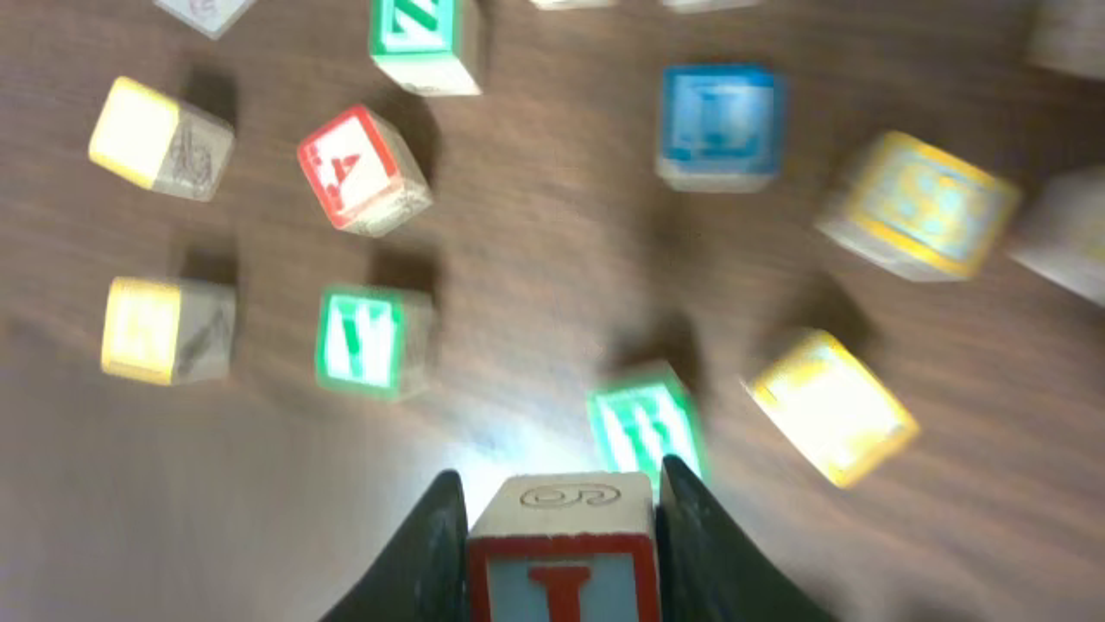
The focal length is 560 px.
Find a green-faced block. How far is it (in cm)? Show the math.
Position in the image: (643, 413)
Edge pixels: (597, 443), (696, 417)
Apparent span = √((696 - 597)² + (443 - 417)²) = 102 px
Actual span ≈ 3.2 cm
Depth = focal length · actual span / apparent span = 560 · 3.2 / 102 = 17.6 cm
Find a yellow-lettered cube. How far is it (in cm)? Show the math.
Position in the image: (819, 394)
Edge pixels: (795, 444), (870, 375)
Apparent span = √((870 - 795)² + (444 - 375)²) = 102 px
Actual span ≈ 3.0 cm
Depth = focal length · actual span / apparent span = 560 · 3.0 / 102 = 16.5 cm
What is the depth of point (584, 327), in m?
0.208
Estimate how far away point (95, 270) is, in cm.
24.0
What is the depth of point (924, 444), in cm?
19.1
